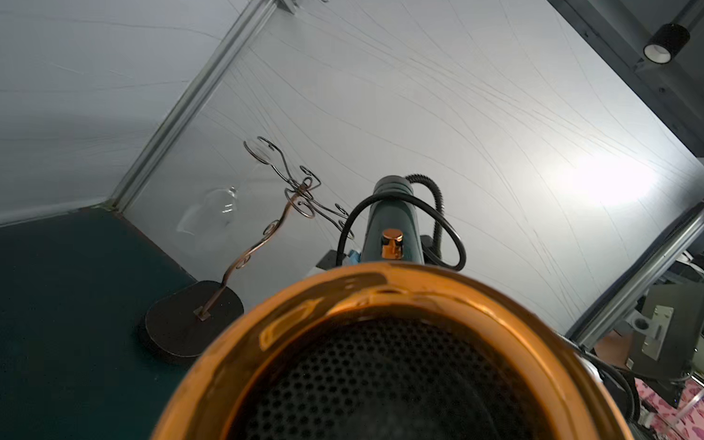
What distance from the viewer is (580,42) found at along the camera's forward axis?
0.549 metres

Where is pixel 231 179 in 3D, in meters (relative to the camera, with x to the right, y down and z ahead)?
(-0.253, -0.084, 0.706)

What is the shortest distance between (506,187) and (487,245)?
0.126 meters

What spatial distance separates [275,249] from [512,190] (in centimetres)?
51.8

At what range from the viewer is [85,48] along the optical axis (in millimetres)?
433

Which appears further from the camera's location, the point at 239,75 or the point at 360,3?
the point at 239,75

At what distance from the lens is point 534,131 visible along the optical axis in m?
0.605

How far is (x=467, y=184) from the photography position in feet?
2.148

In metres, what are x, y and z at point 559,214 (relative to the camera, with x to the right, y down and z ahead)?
(0.452, -0.011, 0.644)

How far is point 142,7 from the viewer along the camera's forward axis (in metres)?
0.448

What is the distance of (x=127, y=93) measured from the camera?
0.535 meters

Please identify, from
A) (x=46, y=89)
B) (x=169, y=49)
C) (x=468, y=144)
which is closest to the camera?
(x=46, y=89)

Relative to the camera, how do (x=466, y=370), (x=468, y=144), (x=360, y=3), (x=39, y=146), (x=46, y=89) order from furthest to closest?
(x=468, y=144) > (x=360, y=3) > (x=39, y=146) > (x=46, y=89) > (x=466, y=370)

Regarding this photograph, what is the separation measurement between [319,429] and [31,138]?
59.6 cm

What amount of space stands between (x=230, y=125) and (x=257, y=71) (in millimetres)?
118

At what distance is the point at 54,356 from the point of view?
1.273 ft

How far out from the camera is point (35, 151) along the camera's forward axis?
0.483 m

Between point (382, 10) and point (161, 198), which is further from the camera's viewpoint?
point (161, 198)

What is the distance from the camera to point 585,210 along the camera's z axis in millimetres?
634

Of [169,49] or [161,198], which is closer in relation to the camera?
[169,49]

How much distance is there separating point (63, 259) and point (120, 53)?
277mm

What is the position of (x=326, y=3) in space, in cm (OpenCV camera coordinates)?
(-4.6, -38.6, 58.1)
